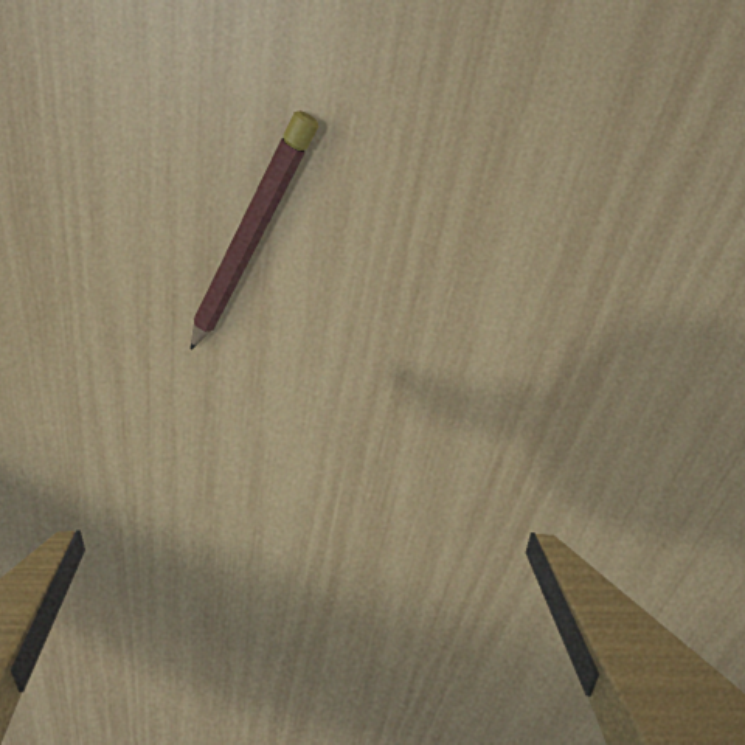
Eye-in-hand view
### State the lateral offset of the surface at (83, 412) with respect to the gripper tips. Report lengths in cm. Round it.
left by 9

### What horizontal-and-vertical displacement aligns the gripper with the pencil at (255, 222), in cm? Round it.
left by 2; up by 3

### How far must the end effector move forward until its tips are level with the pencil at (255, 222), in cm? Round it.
10

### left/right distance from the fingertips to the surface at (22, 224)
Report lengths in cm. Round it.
left by 10

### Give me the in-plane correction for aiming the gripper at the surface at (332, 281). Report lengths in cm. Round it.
right by 1; up by 1

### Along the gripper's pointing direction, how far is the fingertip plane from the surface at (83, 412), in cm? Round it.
12

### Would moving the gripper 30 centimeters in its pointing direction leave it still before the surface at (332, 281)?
No.

